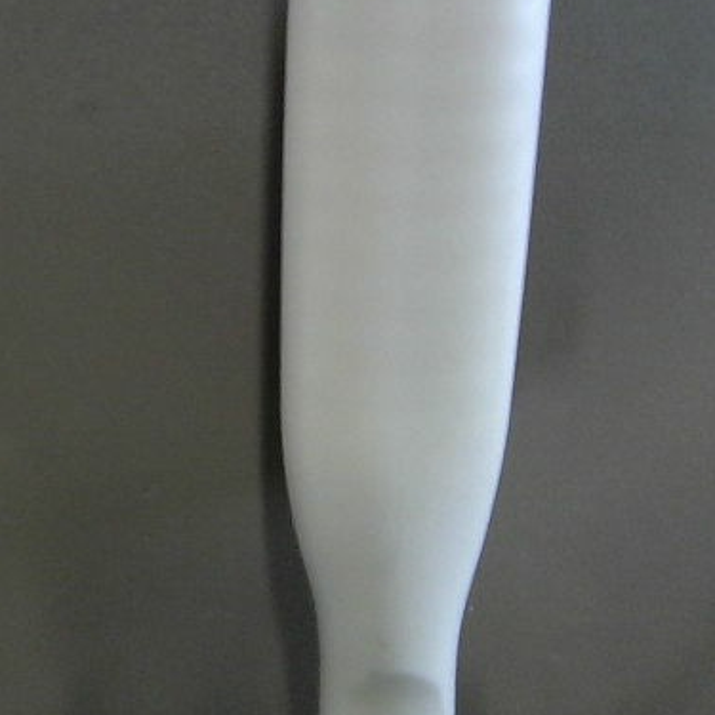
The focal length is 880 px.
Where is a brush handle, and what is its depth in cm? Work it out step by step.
Location: (422, 197)
Edges: (282, 261), (521, 280)
Size in the image = √((521 − 282)² + (280 − 261)²) = 240 px
Actual size ≈ 5.3 cm
Distance from the camera = focal length × actual size / size in the image = 880 × 5.3 / 240 = 19.4 cm
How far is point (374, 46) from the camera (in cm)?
18.1
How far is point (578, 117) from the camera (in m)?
0.225
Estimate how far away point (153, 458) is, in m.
0.243
